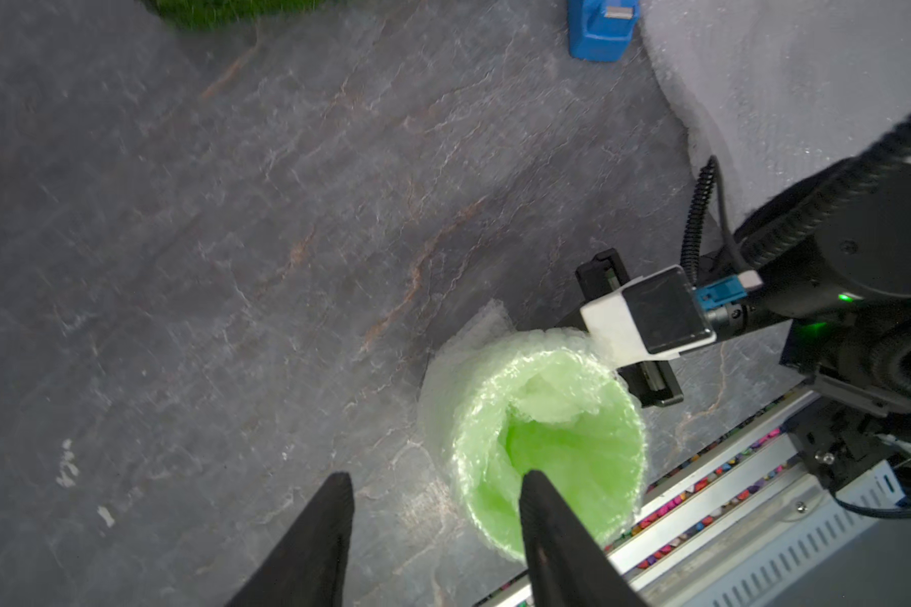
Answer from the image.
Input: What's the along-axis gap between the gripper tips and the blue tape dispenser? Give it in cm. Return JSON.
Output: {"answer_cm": 32.1}
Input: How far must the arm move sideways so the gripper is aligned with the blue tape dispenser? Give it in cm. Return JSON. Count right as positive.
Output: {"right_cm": 15.7}
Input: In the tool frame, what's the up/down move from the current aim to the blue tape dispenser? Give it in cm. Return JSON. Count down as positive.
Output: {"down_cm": -15.6}
